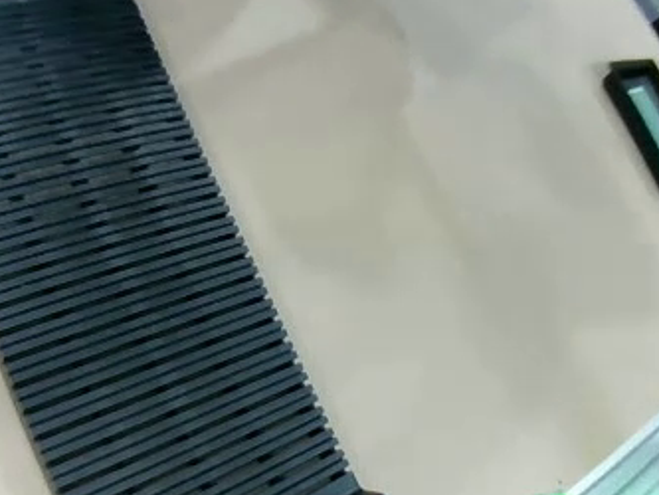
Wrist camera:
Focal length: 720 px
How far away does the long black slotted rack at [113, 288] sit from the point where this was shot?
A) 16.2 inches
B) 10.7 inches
A) 16.2 inches
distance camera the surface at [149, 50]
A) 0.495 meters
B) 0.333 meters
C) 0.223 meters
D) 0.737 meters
A) 0.495 meters
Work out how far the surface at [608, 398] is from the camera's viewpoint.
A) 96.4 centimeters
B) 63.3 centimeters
B) 63.3 centimeters
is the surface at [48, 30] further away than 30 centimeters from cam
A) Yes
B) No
A) Yes
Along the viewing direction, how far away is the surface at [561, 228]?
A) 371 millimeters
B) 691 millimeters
B) 691 millimeters
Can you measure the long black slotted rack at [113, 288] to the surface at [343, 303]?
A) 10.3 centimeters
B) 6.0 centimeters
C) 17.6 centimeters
C) 17.6 centimeters
